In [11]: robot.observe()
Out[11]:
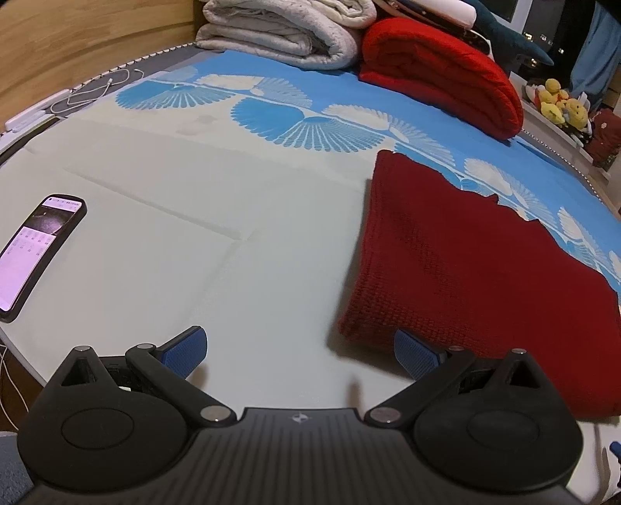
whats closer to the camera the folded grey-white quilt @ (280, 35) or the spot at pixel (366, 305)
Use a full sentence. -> Of the folded grey-white quilt @ (280, 35) and the spot at pixel (366, 305), nearest the camera position is the spot at pixel (366, 305).
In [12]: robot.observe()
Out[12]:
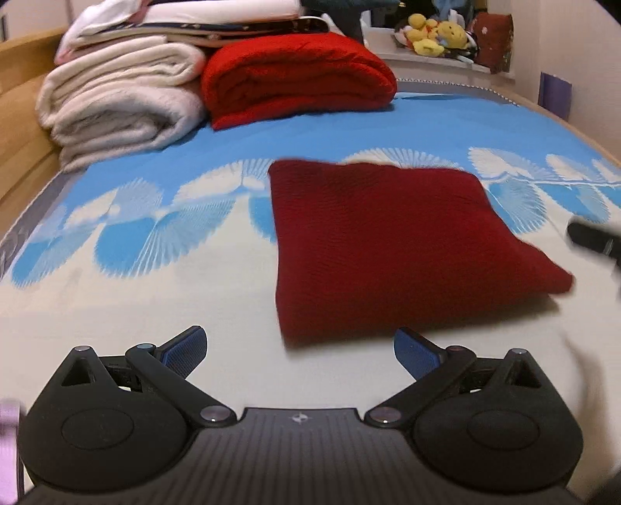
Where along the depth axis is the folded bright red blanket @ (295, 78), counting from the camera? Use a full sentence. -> Measured from the camera, the folded bright red blanket @ (295, 78) is 71.4 centimeters away.
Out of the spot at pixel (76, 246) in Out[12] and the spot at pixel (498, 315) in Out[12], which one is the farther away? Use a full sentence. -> For the spot at pixel (76, 246) in Out[12] versus the spot at pixel (498, 315) in Out[12], the deeper object is the spot at pixel (76, 246) in Out[12].
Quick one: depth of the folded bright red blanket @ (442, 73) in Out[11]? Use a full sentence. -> Along the camera's viewing axis, the folded bright red blanket @ (442, 73) in Out[11] is 68.3 centimeters out.
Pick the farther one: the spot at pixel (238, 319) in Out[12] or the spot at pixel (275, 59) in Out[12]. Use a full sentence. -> Seen from the camera, of the spot at pixel (238, 319) in Out[12] and the spot at pixel (275, 59) in Out[12] the further one is the spot at pixel (275, 59) in Out[12].
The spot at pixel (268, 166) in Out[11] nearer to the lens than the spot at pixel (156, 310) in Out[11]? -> No
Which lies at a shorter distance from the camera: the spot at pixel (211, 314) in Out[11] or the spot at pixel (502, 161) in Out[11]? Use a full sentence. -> Looking at the spot at pixel (211, 314) in Out[11] and the spot at pixel (502, 161) in Out[11], what sits nearer the lens is the spot at pixel (211, 314) in Out[11].
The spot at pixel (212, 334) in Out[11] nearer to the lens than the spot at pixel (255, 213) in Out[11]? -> Yes
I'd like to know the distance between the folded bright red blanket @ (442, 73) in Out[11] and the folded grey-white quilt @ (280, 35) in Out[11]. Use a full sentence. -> The direct distance between the folded bright red blanket @ (442, 73) in Out[11] and the folded grey-white quilt @ (280, 35) in Out[11] works out to 53.7 centimeters.
